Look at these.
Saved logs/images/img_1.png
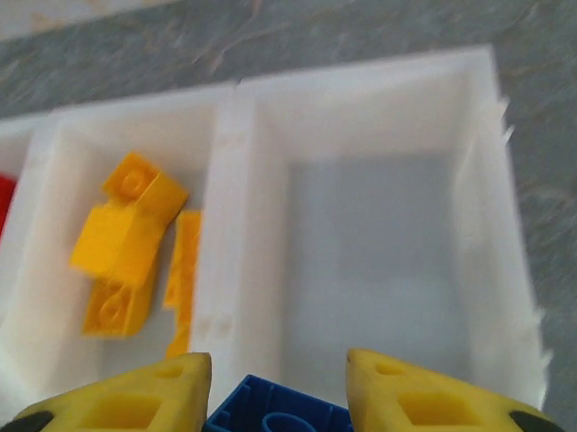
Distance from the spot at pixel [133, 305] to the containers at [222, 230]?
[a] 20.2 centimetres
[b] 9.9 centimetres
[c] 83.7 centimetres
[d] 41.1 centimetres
[b]
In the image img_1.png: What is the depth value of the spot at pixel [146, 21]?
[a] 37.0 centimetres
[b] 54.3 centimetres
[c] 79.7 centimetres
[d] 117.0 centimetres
[a]
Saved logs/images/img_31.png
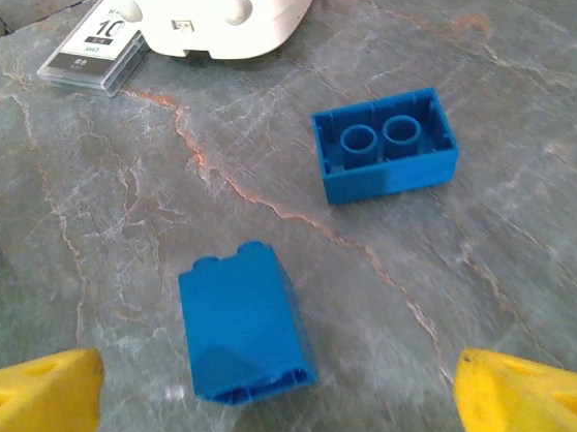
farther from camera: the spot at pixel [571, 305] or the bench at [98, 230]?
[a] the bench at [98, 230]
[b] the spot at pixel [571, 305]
[a]
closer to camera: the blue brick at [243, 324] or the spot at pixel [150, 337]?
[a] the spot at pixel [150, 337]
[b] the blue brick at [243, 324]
[b]
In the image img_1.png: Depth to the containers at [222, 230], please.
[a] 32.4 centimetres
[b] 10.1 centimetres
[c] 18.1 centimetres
[c]
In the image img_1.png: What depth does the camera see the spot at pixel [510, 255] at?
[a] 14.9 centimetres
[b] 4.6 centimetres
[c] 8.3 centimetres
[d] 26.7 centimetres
[a]
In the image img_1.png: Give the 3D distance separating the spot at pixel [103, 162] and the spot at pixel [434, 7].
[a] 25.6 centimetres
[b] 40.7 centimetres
[a]
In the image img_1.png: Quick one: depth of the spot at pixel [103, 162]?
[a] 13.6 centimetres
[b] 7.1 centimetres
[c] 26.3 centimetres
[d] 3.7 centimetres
[c]
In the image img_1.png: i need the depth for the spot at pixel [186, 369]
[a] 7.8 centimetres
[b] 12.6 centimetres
[a]
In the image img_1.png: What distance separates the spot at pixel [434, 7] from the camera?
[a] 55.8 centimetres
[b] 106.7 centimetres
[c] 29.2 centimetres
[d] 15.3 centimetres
[c]
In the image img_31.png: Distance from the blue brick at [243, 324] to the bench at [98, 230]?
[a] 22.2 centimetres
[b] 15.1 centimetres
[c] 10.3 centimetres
[c]
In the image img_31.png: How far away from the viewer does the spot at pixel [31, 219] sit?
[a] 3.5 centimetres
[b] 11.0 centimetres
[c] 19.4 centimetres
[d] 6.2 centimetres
[c]
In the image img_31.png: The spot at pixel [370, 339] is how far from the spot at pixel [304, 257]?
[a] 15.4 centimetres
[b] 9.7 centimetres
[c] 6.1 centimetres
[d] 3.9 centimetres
[d]
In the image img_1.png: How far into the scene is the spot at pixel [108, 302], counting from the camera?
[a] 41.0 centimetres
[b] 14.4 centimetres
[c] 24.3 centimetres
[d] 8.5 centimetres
[c]
